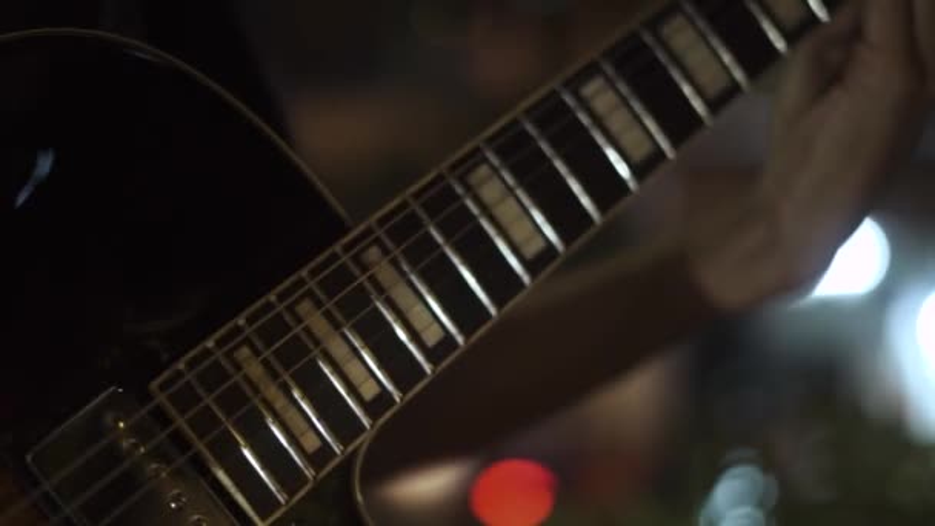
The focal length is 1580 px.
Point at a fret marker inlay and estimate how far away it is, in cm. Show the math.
Position in the image: (339, 351)
Endpoints: (300, 302), (375, 396)
Span in the image = √((375 - 300)² + (396 - 302)²) = 120 px
Physical span ≈ 3.9 cm
Depth = focal length × physical span / span in the image = 1580 × 3.9 / 120 = 51.4 cm
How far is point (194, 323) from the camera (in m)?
0.502
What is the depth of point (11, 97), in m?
0.493
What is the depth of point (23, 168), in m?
0.488
